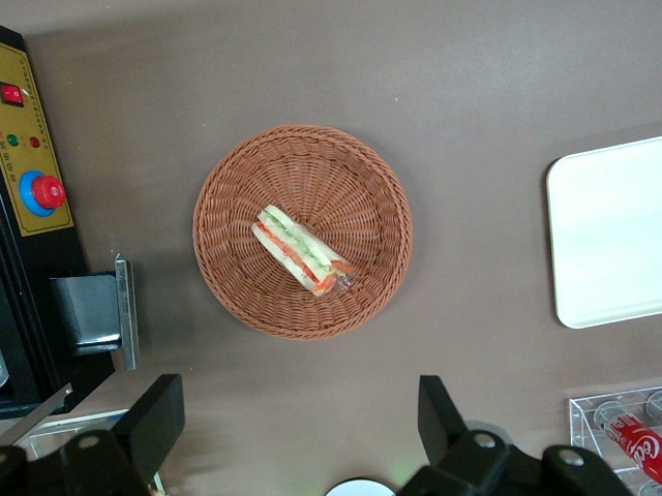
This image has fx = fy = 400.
camera depth of the metal bracket at (98, 314): 55.3 centimeters.
range the basket at (222, 258) to the metal bracket at (98, 314): 18.6 centimeters.
camera depth of the point at (424, 281): 60.6 centimeters.
the point at (582, 56) distance from lens: 52.9 centimeters.
direct distance the point at (416, 310)–the point at (432, 140): 25.3 centimeters.
depth to the basket at (222, 258): 57.0 centimeters.
distance from the point at (447, 28) to the point at (582, 56): 18.5 centimeters.
estimated depth of the point at (416, 310): 61.7 centimeters.
